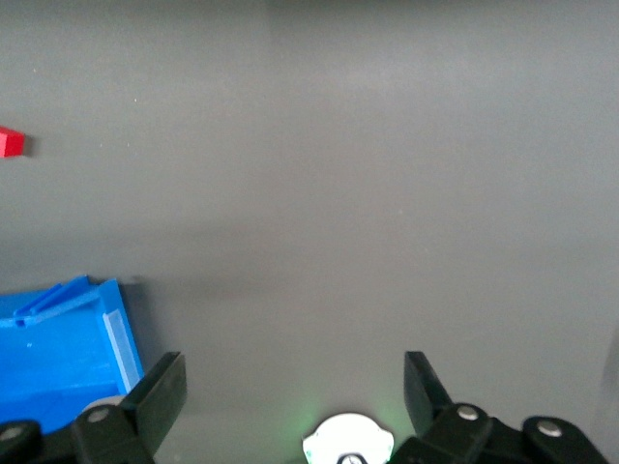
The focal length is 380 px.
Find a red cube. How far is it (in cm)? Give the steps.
Location: (12, 139)
Edge pixels: (12, 130), (12, 156)
Apparent span = 156 − 130 = 26 px
Physical span ≈ 3.9 cm
Distance = focal length × physical span / apparent span = 380 × 3.9 / 26 = 57.0 cm
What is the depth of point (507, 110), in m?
0.587
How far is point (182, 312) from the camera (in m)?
0.679
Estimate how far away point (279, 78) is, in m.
0.563
